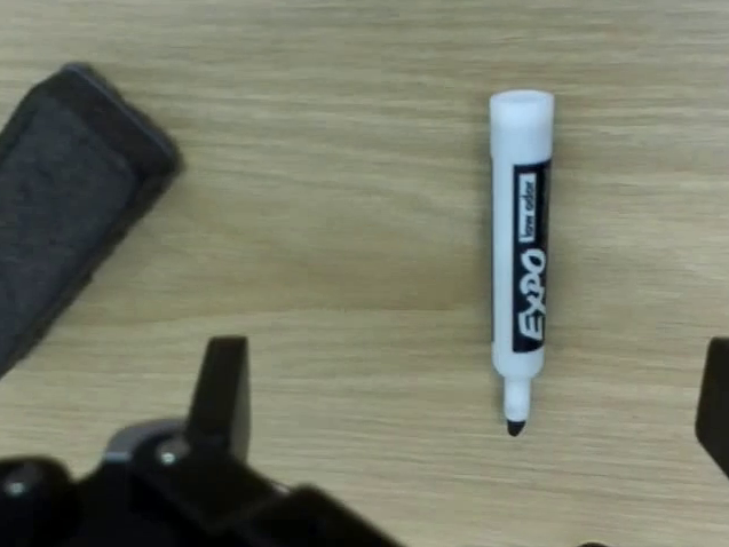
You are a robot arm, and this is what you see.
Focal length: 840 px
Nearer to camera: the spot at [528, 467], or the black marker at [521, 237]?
The black marker at [521, 237]
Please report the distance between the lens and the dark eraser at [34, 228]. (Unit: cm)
27.5 centimetres
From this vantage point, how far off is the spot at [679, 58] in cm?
24.5 centimetres
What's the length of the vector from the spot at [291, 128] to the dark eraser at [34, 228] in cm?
9.2 centimetres
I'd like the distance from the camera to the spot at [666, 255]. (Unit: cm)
26.9 centimetres
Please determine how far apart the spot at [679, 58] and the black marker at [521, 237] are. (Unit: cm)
6.7 centimetres
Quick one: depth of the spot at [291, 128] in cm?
27.5 centimetres
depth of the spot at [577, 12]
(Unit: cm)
24.5 centimetres
